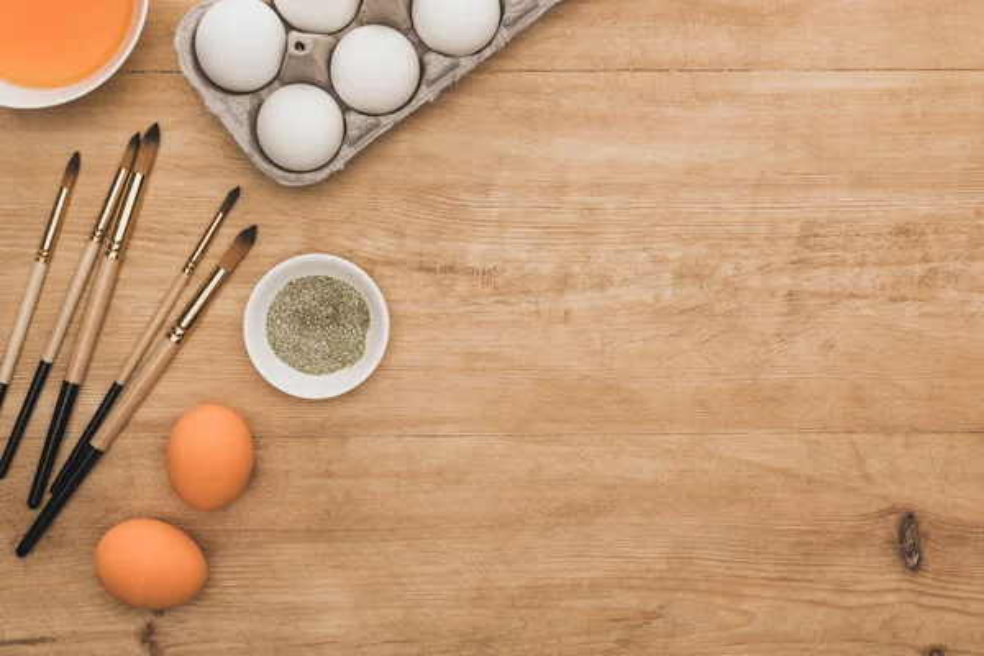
1. Depth to the brown egg located at (150, 564), please. Tell me briefly.
69.9 centimetres.
2. Estimate the distance from the camera to the bowl of gold glitter located at (315, 327). Tell me briefly.
Approximately 73.2 centimetres.
3. What's the distance to the wooden paintbrush handle located at (94, 318) from the camera position? Tell me briefly.
72.1 centimetres, roughly.
4. Estimate depth: the white egg located at (374, 69). Tell me briefly.
Looks like 69.5 centimetres.
